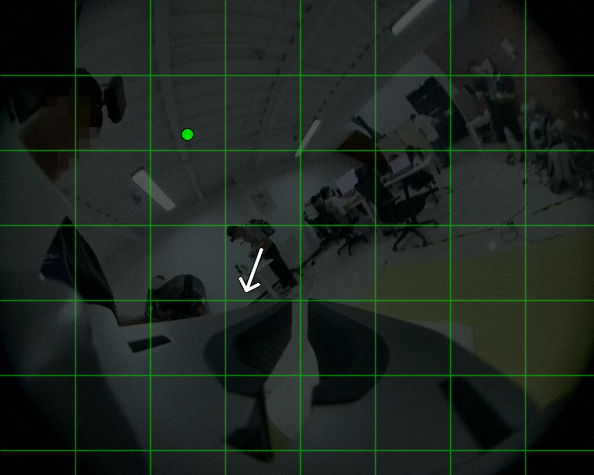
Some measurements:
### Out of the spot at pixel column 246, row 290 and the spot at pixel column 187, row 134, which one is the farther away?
The spot at pixel column 246, row 290.

